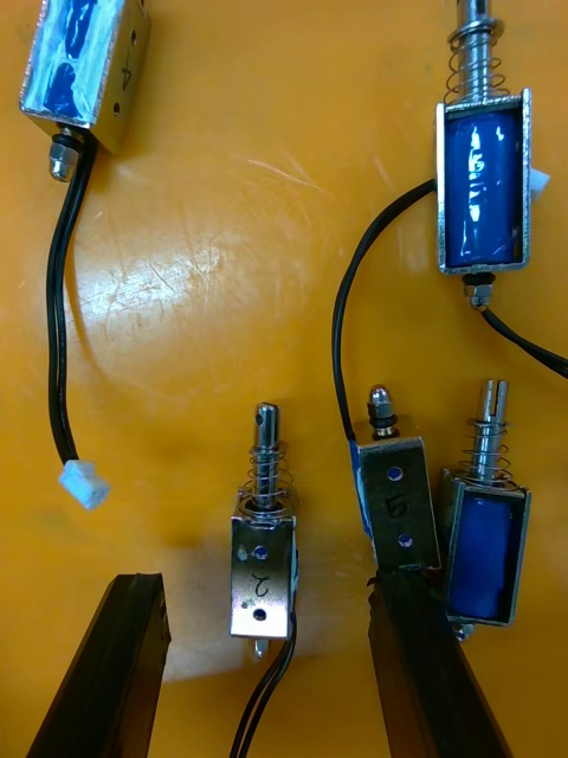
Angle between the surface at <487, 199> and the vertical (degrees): 76
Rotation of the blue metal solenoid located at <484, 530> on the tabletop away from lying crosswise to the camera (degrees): 86
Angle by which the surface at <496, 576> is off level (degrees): 6
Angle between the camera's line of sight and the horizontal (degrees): 79
